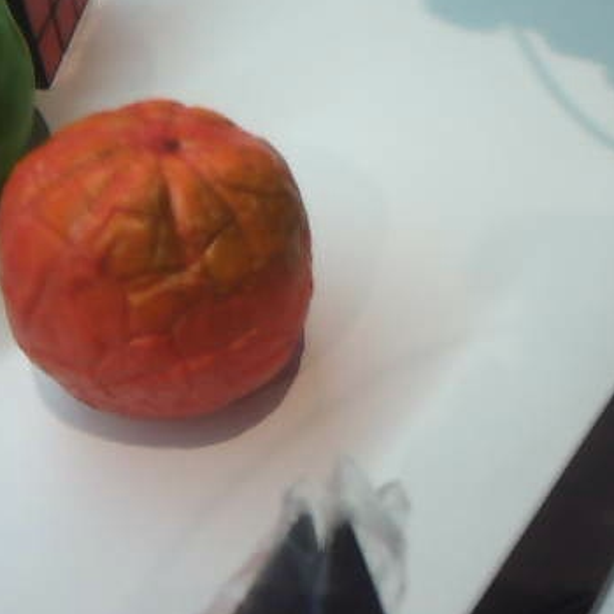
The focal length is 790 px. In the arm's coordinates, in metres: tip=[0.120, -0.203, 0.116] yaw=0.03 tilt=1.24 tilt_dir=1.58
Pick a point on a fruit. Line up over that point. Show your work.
Fruit: at (155, 242)
Spot straight below the gripper: below the image
Error right in the image ≈ -0.038 m
Error up in the image ≈ 0.069 m
Image right, in the arm's axes = (cos(yaw), sin(yaw)) = (cos(0.03), sin(0.03)) = (1.000, 0.030)
Image up, in the arm's axes = (-sin(yaw), cos(yaw)) = (-0.030, 1.000)
Move = error right × image right + error up × image up = -0.038 × (1.000, 0.030) + 0.069 × (-0.030, 1.000) = (-0.040, 0.068) m
Target = tip + move = (0.120, -0.203) + (-0.040, 0.068) = (0.080, -0.135) m
Length of the move = √((-0.040)² + 0.068²) = 0.079 m
Lined up to begin with (within 0.02 m)? 0.079 ≥ 0.02, so no
